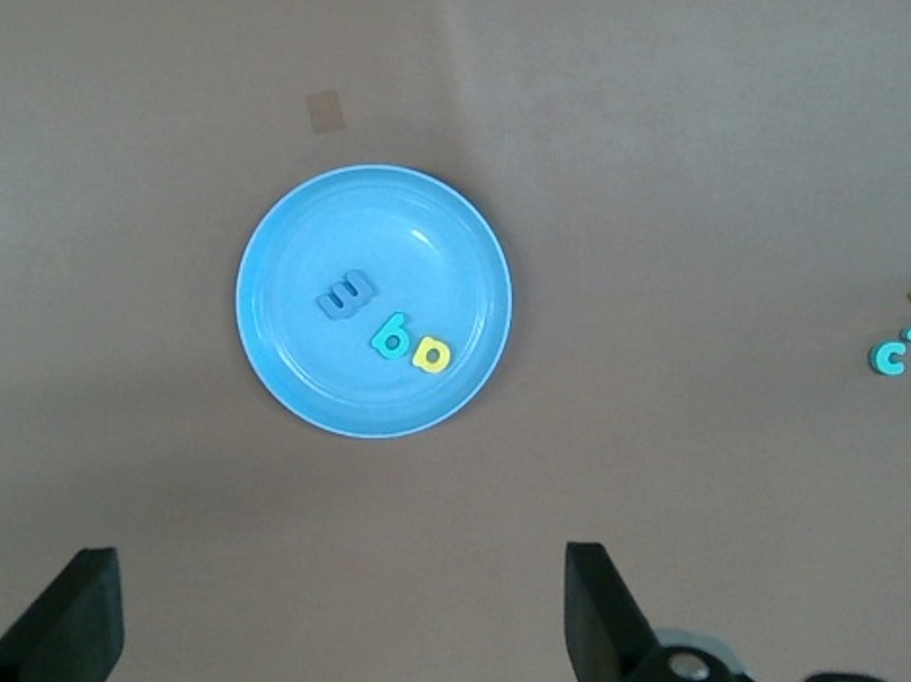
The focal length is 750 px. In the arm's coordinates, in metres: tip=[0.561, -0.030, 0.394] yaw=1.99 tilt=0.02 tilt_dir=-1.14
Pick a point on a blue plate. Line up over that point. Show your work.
Blue plate: pixel (373, 281)
Where the gripper would land: (392, 312)
Gap right in the picture ≈ -0.014 m
Gap up in the picture ≈ 0.023 m
Picture right, in the arm's axes = (cos(yaw), sin(yaw)) = (cos(1.99), sin(1.99)) = (-0.407, 0.913)
Picture up, in the arm's axes = (-sin(yaw), cos(yaw)) = (-0.913, -0.407)
Move = gap right * picture right + gap up * picture up = -0.014 * (-0.407, 0.913) + 0.023 * (-0.913, -0.407) = (-0.015, -0.022) m
New position = tip + move = (0.561, -0.030) + (-0.015, -0.022) = (0.546, -0.052) m
Length of the move = sqrt((-0.015)^2 + (-0.022)^2) = 0.027 m
Lined up before the move (within 0.02 m)? 0.027 >= 0.02, so no
